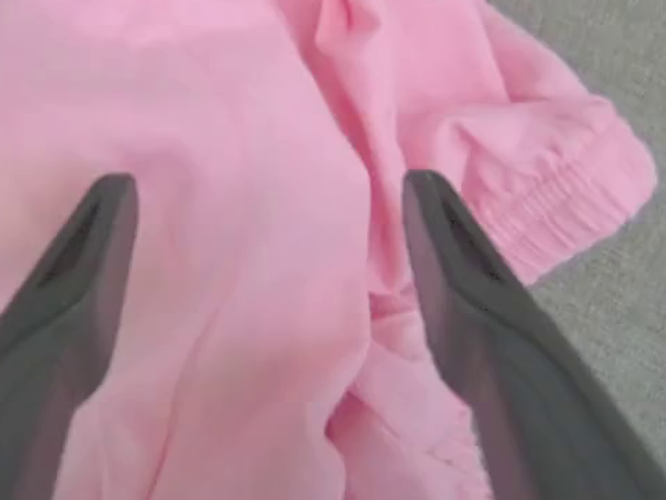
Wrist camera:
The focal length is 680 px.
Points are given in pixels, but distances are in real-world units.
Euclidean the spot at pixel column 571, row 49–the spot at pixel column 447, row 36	2 inches
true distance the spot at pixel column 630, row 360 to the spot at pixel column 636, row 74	3 inches
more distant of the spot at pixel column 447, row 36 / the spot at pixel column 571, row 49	the spot at pixel column 571, row 49
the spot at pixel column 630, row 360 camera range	7 inches
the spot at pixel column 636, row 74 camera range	7 inches
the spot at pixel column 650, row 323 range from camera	7 inches
